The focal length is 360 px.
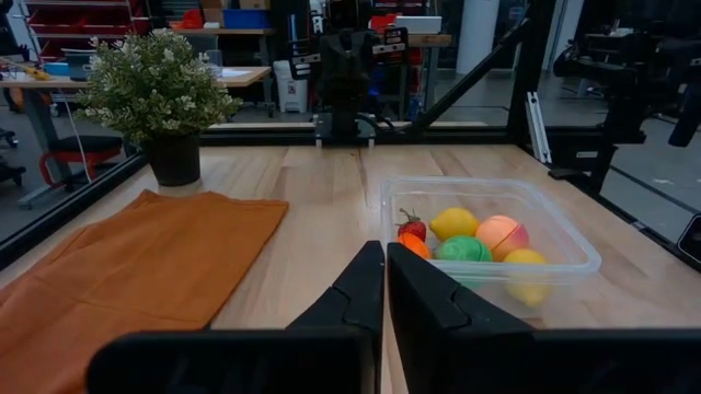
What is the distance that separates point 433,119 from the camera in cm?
73.7

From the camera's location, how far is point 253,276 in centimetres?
36.1

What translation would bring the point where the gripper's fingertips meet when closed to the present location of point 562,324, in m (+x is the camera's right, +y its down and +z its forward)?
(0.170, 0.088, 0.193)

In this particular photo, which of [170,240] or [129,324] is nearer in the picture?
[129,324]

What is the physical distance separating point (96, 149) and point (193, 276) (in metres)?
2.81

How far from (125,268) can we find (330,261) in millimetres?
207

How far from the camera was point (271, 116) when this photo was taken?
4323 millimetres

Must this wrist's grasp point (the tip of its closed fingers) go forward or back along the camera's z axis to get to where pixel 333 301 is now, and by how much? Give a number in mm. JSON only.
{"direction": "back", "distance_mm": 41}

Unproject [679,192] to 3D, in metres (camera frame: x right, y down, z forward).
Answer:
(2.128, -0.056, 2.285)

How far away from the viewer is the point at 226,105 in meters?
0.53

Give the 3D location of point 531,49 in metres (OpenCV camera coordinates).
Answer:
(0.353, -0.298, 0.694)

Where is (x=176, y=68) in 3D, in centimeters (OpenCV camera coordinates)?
(-23.5, -17.7, 47.1)

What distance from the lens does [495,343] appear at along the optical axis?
0.140 feet

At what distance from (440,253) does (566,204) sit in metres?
0.29

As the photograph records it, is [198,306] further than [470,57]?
No

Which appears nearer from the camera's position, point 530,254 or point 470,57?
point 530,254

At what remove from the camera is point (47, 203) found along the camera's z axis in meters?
2.42

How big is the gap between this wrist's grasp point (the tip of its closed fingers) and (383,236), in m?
0.21

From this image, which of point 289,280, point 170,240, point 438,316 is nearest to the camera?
point 438,316

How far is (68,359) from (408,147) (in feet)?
2.02

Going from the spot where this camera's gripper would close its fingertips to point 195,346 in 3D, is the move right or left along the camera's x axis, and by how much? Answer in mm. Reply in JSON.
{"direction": "left", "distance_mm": 26}

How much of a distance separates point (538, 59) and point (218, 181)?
65.0 cm

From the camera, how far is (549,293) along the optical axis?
30.1 cm

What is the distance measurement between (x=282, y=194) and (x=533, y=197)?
1.103 feet

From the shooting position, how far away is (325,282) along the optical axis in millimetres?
352

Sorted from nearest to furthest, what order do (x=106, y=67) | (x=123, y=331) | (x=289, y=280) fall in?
1. (x=123, y=331)
2. (x=289, y=280)
3. (x=106, y=67)

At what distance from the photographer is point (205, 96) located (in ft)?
1.65
